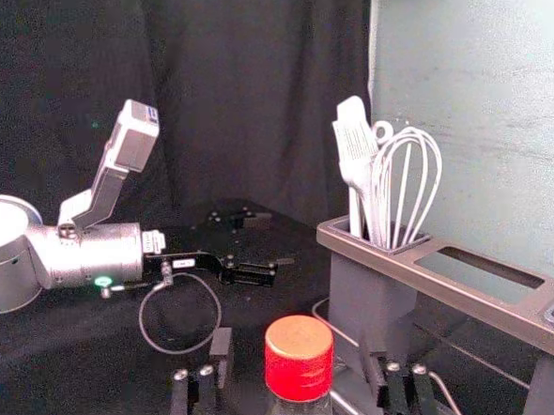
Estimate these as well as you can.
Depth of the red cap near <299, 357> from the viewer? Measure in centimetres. I'd estimate 14.7 centimetres.
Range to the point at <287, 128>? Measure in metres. The depth is 0.871 metres.
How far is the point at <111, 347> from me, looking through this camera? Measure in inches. The depth is 15.5 inches.
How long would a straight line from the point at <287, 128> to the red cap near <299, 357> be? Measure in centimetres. Looks like 76.5 centimetres.
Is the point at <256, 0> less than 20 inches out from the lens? No.
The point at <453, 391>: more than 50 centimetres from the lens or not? No.
